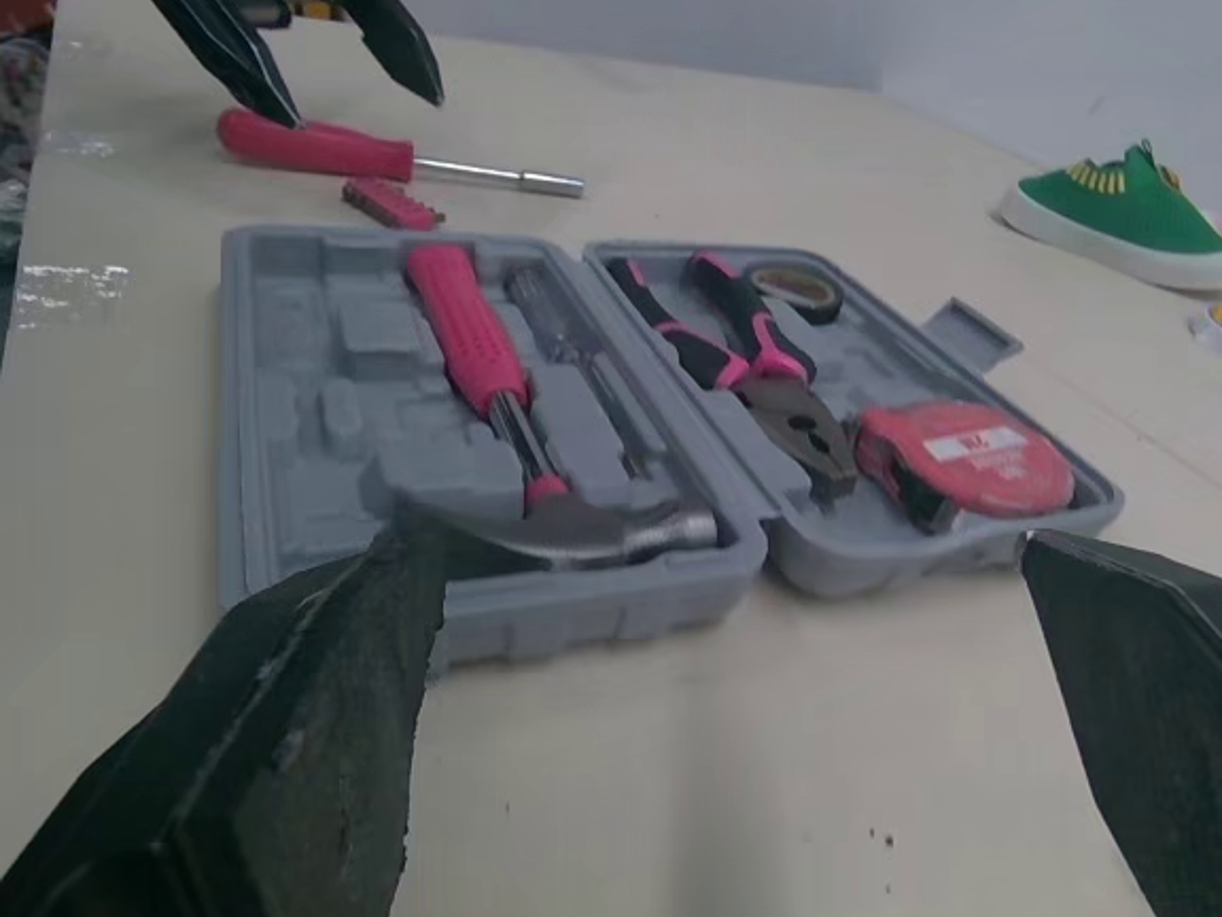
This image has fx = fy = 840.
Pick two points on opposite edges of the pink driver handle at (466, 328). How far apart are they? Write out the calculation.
Real size ≈ 2.2 cm
Edge pixels: (437, 341), (498, 316)
Size in pixels = √((498 − 437)² + (341 − 316)²) = 66 px
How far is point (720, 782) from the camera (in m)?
0.17
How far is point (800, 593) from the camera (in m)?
0.21
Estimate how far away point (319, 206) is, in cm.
36.7
